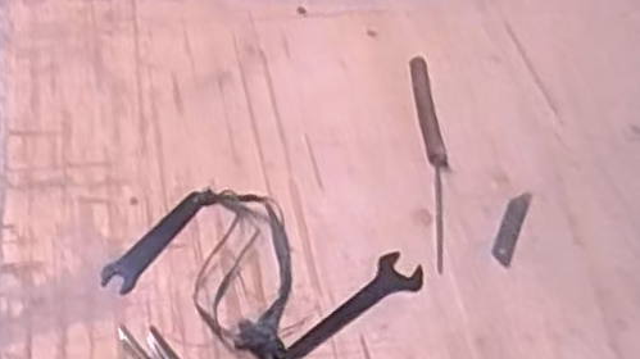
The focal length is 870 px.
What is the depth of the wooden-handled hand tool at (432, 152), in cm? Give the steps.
Opposite edges: (412, 57), (442, 273)
Real size across the line of sight ≈ 19.8 cm
Apparent size = √((442 - 412)² + (273 - 57)²) = 218 px
Depth = focal length · real size / apparent size = 870 · 19.8 / 218 = 79.0 cm
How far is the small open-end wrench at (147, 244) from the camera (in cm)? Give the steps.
Opposite edges: (105, 287), (201, 192)
Real size across the line of sight ≈ 11.0 cm
Apparent size = √((201 - 105)² + (287 - 192)²) = 135 px
Depth = focal length · real size / apparent size = 870 · 11.0 / 135 = 70.9 cm
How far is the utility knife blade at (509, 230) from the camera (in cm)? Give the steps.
Opposite edges: (525, 192), (500, 265)
Real size across the line of sight ≈ 6.7 cm
Apparent size = √((525 - 500)² + (265 - 192)²) = 77 px
Depth = focal length · real size / apparent size = 870 · 6.7 / 77 = 75.7 cm
